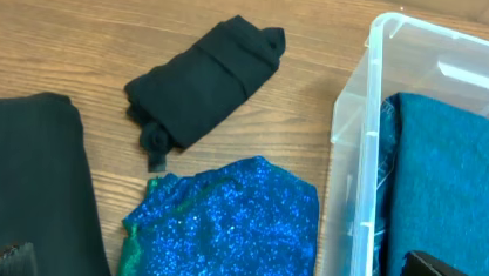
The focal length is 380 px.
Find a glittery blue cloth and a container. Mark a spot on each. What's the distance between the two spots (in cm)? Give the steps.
Glittery blue cloth: pixel (216, 268), depth: about 31.4 cm
Container: pixel (427, 59), depth: about 41.8 cm
Offset in the image plane: about 30.2 cm
Depth offset = 41.8 - 31.4 = 10.4 cm
Total distance = sqrt(offset in the image plane^2 + depth offset^2) = sqrt(30.2^2 + 10.4^2) = 31.9 cm
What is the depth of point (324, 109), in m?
0.493
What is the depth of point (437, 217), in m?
0.359
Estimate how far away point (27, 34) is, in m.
0.475
